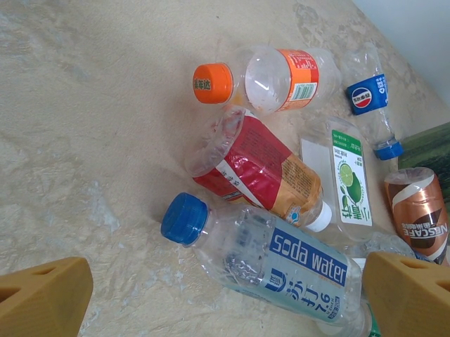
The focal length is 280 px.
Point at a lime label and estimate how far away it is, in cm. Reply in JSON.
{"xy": [347, 150], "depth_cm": 28.0}
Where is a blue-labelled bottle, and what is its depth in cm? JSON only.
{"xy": [260, 256], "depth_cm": 17.5}
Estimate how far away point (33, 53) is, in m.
0.180
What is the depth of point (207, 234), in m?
0.177
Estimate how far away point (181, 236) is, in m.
0.173
